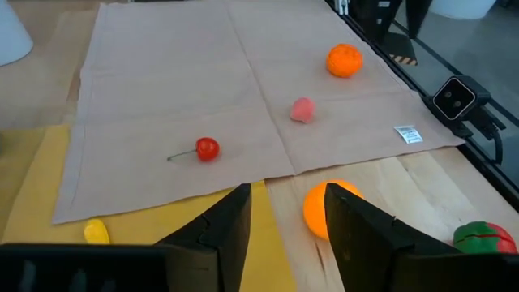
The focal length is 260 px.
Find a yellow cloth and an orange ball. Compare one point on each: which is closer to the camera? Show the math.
Yellow cloth: pixel (139, 227), depth: about 23.0 cm
Orange ball: pixel (345, 56), depth: about 38.3 cm
Depths: 23.0 < 38.3
Closer: yellow cloth
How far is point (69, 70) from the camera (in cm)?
36.0
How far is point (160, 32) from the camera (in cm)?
44.1
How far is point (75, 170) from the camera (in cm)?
25.9
